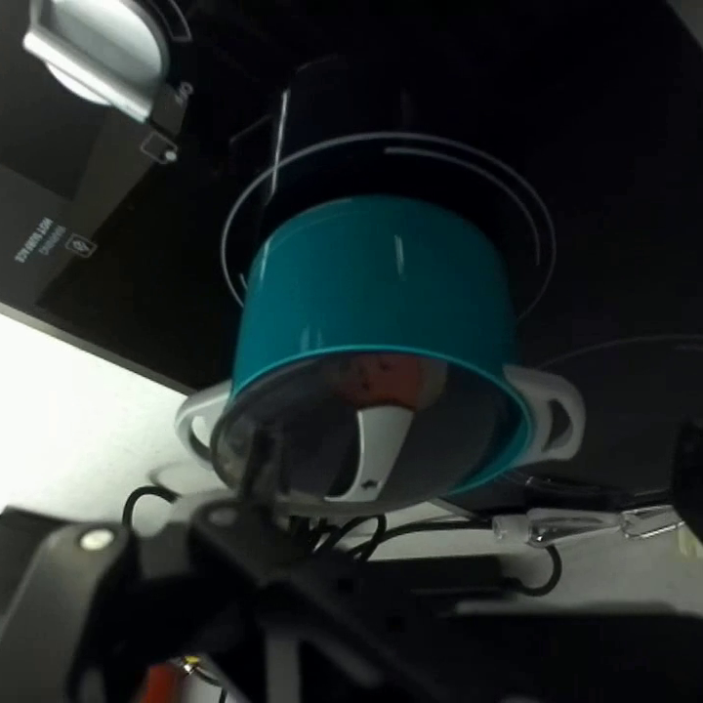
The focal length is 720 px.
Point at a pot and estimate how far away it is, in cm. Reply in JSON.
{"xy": [379, 408], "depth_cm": 24.1}
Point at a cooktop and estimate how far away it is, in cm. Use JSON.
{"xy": [695, 276], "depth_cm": 30.8}
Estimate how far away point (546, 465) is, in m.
0.456
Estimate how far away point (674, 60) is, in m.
0.227
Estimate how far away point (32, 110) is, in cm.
25.3
